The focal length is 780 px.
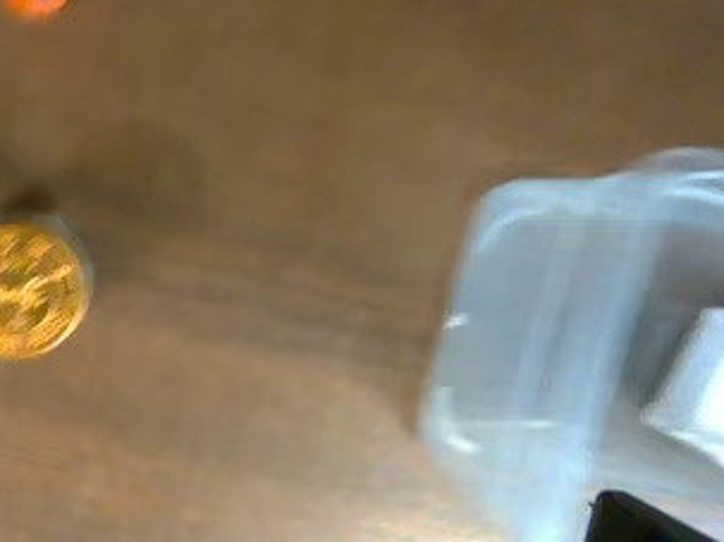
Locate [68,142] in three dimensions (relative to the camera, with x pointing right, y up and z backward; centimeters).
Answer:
(-10.2, 4.5, -25.7)

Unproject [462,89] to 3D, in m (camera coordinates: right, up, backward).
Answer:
(0.036, 0.069, -0.305)

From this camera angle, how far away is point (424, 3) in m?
0.296

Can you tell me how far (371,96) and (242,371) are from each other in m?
0.113

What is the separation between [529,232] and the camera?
1.053ft

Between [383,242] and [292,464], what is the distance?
92 millimetres

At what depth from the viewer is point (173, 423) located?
0.282 meters

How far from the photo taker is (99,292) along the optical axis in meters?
0.267

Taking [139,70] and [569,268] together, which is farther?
[569,268]

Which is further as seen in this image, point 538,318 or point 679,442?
point 679,442

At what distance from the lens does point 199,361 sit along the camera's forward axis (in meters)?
0.282

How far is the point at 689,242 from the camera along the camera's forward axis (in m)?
0.345

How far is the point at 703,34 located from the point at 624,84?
0.130 ft

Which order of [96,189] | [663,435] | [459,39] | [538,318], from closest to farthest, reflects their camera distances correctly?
1. [96,189]
2. [459,39]
3. [538,318]
4. [663,435]

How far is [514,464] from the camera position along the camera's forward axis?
0.331 meters

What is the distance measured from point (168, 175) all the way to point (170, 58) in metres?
0.041

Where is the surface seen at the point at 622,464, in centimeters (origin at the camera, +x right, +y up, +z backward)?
(10.5, -8.0, -34.7)

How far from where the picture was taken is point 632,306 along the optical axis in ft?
1.115

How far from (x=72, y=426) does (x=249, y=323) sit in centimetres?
7.5

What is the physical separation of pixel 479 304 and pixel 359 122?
8.6 centimetres

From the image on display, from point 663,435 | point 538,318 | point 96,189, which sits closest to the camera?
point 96,189

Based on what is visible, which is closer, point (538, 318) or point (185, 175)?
point (185, 175)

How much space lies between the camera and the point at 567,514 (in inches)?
13.46
